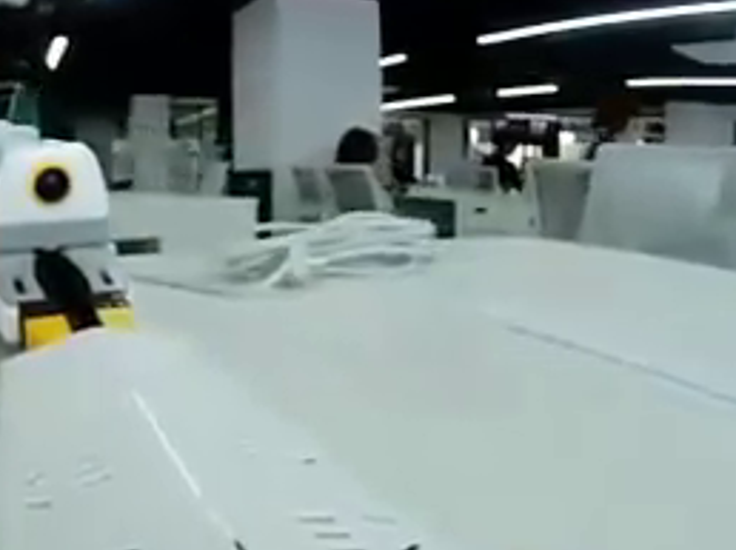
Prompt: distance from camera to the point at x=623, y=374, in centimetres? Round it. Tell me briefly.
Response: Its depth is about 32 cm.

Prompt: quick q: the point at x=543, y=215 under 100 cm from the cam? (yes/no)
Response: No.

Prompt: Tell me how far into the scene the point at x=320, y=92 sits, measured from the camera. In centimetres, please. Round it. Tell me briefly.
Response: 503 cm from the camera.

